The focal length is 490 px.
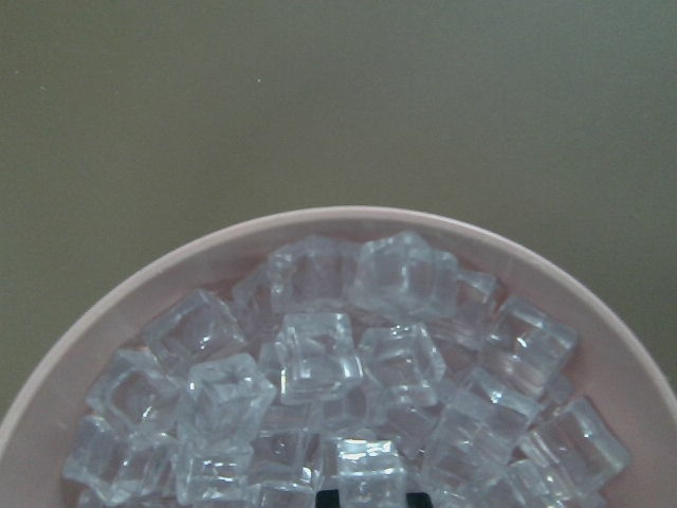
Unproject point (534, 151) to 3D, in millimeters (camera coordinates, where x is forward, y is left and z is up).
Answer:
(234, -93, 50)

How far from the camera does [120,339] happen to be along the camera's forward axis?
14.4 cm

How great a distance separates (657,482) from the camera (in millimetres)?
150

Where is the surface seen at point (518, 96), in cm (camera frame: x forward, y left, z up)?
(23.5, -8.6, 7.7)

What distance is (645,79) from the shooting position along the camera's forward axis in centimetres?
23.8

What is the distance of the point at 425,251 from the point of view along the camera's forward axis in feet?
0.46

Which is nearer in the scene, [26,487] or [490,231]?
[26,487]

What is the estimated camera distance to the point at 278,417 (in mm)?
162

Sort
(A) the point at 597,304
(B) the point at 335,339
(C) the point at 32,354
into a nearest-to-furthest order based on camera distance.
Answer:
(A) the point at 597,304 → (B) the point at 335,339 → (C) the point at 32,354

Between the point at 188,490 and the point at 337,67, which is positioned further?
the point at 337,67

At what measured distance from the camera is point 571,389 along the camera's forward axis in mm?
162

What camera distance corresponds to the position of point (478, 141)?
0.23 meters

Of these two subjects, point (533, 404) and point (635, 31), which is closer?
point (533, 404)

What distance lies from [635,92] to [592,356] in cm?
15.6

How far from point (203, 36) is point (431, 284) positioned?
168mm

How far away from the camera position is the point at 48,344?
22.2 centimetres

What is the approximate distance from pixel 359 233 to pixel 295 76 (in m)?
0.12

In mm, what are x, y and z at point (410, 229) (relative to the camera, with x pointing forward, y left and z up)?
(134, -20, 8)

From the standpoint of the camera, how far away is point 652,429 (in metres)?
0.14

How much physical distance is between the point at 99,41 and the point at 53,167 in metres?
0.06

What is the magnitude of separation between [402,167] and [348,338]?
0.347 feet

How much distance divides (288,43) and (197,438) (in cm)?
17.7

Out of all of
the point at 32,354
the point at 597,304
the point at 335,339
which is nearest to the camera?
the point at 597,304
